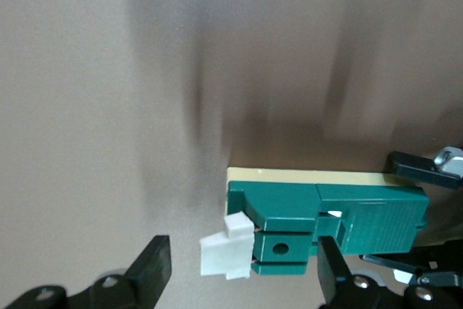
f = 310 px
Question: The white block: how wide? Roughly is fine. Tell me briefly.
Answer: 3 centimeters wide.

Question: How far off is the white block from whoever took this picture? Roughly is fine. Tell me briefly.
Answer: The camera is 16 centimeters from the white block.

